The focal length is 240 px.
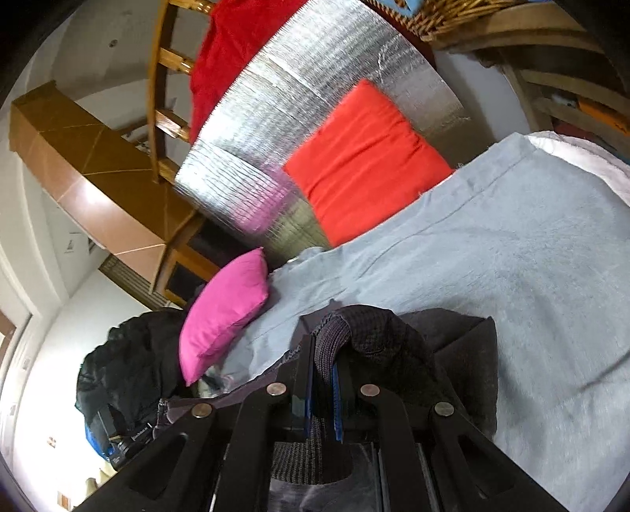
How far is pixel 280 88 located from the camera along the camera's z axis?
0.537 metres

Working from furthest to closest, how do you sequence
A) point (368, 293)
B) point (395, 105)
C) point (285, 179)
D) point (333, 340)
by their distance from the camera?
point (285, 179) > point (395, 105) > point (368, 293) > point (333, 340)

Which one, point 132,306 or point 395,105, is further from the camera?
point 132,306

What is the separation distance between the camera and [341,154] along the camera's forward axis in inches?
23.06

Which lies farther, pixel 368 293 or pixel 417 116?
pixel 417 116

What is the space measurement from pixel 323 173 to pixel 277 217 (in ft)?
1.100

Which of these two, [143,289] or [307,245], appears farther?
[143,289]

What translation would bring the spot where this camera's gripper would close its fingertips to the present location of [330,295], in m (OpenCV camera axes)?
(0.023, 0.001, 0.378)

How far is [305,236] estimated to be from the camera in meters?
0.976

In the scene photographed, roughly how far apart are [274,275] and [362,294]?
29.9cm

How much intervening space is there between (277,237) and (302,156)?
393mm

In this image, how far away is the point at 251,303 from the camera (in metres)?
0.543

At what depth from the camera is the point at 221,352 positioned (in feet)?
2.098

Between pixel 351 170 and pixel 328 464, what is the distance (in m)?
0.615

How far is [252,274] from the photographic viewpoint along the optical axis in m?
0.623

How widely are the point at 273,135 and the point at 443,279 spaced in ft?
2.140

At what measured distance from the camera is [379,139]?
51.1 cm

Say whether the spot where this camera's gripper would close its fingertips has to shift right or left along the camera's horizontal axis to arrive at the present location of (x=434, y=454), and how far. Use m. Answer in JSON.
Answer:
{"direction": "right", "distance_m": 0.034}

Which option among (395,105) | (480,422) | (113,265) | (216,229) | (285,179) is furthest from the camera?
(113,265)

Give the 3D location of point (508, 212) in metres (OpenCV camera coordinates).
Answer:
(0.275, -0.095, 0.264)

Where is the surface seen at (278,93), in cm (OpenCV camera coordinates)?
(-11.8, -53.4, 55.0)

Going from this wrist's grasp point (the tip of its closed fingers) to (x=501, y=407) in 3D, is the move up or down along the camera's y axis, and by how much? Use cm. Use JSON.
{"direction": "down", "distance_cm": 8.2}

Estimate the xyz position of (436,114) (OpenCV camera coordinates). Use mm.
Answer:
(342, -479, 531)

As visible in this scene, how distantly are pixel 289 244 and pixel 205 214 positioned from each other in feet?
1.274

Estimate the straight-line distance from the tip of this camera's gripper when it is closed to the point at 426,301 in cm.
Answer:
24.7

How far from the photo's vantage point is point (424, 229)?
0.402 meters

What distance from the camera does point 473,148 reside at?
582 mm
